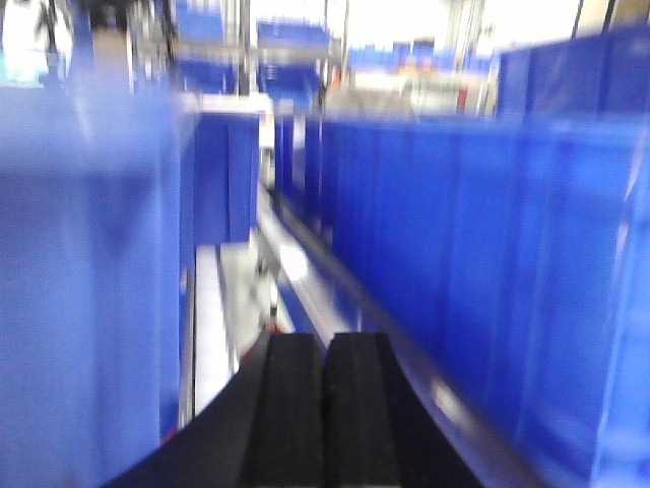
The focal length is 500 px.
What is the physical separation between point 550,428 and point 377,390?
0.210 meters

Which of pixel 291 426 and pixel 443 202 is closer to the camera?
pixel 291 426

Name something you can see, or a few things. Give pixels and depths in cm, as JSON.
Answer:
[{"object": "long blue bin wall", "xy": [489, 275], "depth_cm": 29.8}]

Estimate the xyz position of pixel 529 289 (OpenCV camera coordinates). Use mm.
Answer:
(114, 36, 264)

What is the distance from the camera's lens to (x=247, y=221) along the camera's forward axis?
25.18 inches

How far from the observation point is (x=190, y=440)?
0.075 metres

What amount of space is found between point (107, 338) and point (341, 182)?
38.1 cm

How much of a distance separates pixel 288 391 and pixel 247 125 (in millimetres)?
545

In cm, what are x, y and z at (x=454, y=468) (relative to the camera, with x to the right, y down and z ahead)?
(2.0, 3.4, 7.0)

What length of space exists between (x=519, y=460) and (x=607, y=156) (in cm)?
16.4

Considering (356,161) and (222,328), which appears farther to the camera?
(356,161)

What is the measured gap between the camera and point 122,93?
7.79 inches

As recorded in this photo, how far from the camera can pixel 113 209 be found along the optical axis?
20.1cm

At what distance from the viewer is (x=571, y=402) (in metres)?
0.239

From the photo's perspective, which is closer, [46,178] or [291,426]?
[291,426]

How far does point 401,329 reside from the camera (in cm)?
40.6

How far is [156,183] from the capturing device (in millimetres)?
208

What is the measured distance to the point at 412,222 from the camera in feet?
1.294
